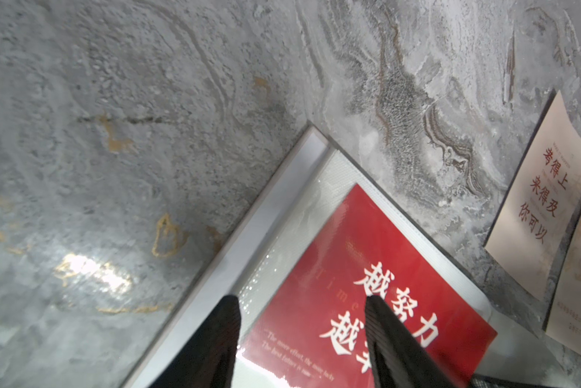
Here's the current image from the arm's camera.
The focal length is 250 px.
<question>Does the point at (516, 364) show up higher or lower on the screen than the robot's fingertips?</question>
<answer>Lower</answer>
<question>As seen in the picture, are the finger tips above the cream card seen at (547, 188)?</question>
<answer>No</answer>
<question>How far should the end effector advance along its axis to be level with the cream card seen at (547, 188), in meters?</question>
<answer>0.125 m</answer>
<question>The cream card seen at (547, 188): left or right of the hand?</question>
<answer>Right</answer>
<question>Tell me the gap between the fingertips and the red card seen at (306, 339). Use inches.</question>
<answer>1.5 in</answer>
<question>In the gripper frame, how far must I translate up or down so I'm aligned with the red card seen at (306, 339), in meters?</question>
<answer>Down by 0.036 m</answer>
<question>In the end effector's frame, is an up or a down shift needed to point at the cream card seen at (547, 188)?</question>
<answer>Down</answer>
